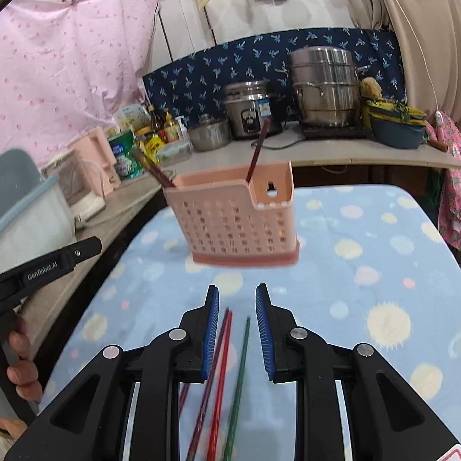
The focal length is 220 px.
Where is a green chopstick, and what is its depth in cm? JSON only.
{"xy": [234, 413], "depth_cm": 17.7}
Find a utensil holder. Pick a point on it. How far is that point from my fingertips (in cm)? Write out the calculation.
Where the fingertips would meet: pixel (238, 298), depth ≈ 12.9 cm
Utensil holder: pixel (234, 223), depth ≈ 30.5 cm
Forward = object depth − fingertip depth = 30.5 − 12.9 = 17.6 cm
Right of the fingertips ≈ -0.5 cm
Down from the fingertips ≈ -5.7 cm
Total distance = √(forward² + right² + down²) = √(17.6² + (-0.5)² + (-5.7)²) = 18.5 cm
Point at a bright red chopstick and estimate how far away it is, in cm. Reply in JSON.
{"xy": [216, 423], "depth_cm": 16.9}
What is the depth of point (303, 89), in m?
0.634
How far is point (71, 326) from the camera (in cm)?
33.5
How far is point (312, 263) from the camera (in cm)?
32.2
